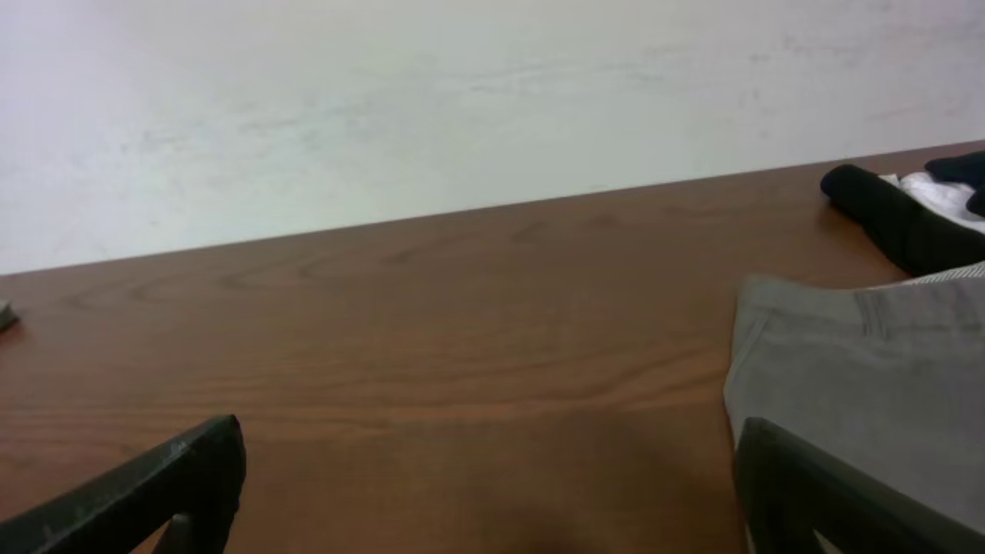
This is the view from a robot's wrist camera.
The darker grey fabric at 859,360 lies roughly 12.4 inches from the fingertips.
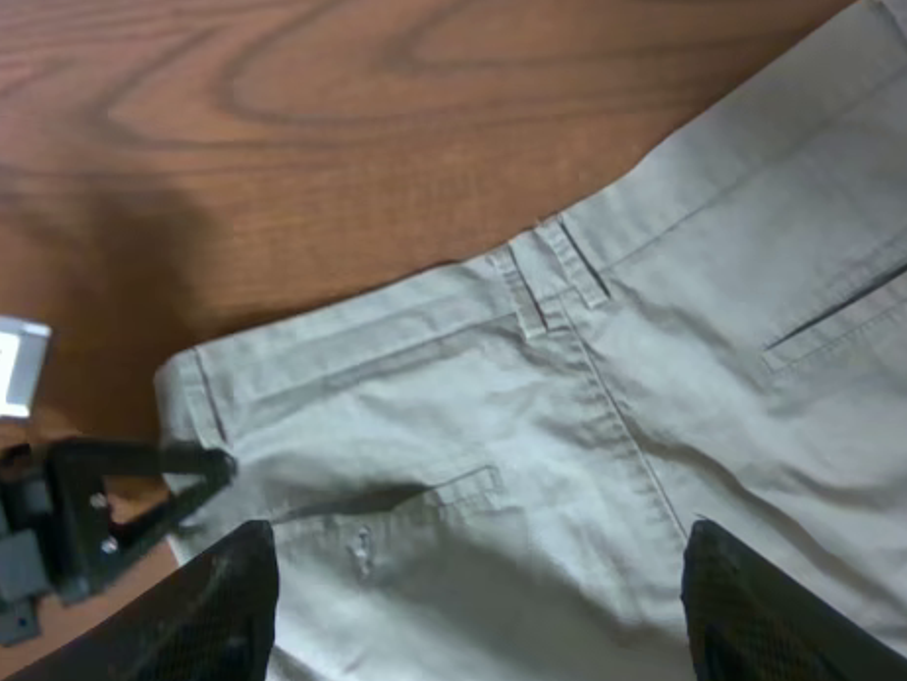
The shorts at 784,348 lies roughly 9.4 inches from the fingertips.
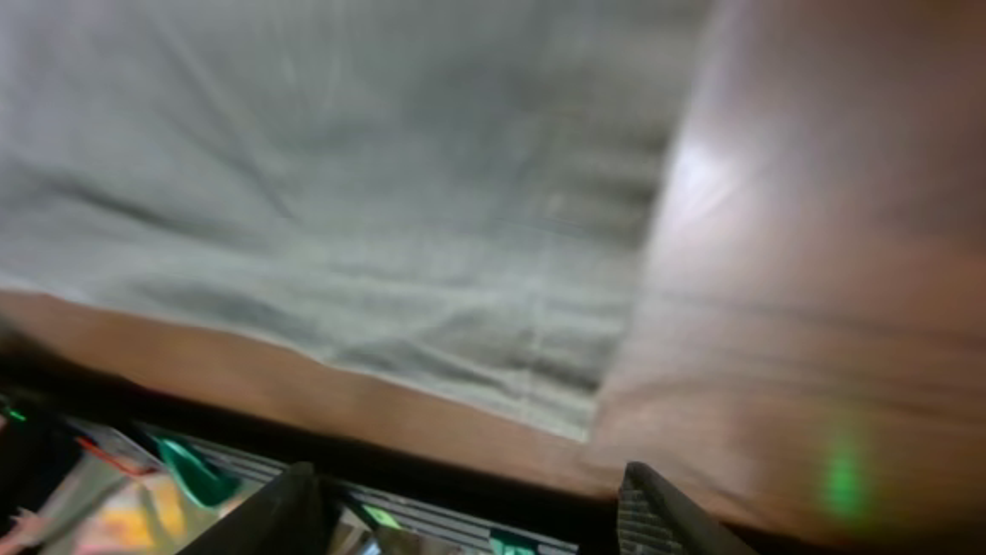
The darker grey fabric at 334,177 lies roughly 3.5 inches from the fingertips.
